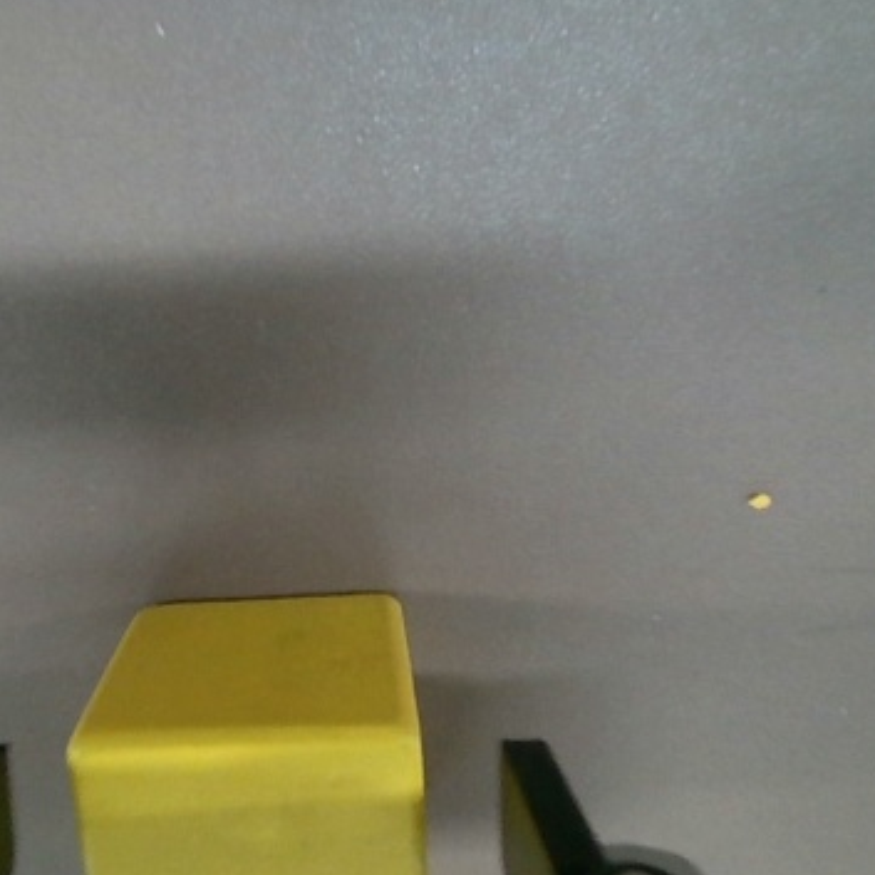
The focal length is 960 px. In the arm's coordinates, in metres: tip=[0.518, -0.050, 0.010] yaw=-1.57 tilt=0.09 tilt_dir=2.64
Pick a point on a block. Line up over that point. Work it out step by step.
Block: pixel (249, 806)
Going straight down, the gripper lands at: (254, 771)
Gap right in the image ≈ 0.002 m
Gap up in the image ≈ 0.011 m, after correcting for the viewing angle (in raw pixels, the point is below the landing spot)
Image right, in the arm's axes = (cos(yaw), sin(yaw)) = (cos(-1.57), sin(-1.57)) = (0.001, -1.000)
Image up, in the arm's axes = (-sin(yaw), cos(yaw)) = (1.000, 0.001)
Move = gap right · image right + gap up · image up = 0.002 · (0.001, -1.000) + 0.011 · (1.000, 0.001) = (0.011, -0.002) m
Target = tip + move = (0.518, -0.050) + (0.011, -0.002) = (0.529, -0.052) m
Distance to move = √(0.011² + (-0.002)²) = 0.011 m
Lined up already (within 0.02 m)? 0.011 < 0.02, so yes
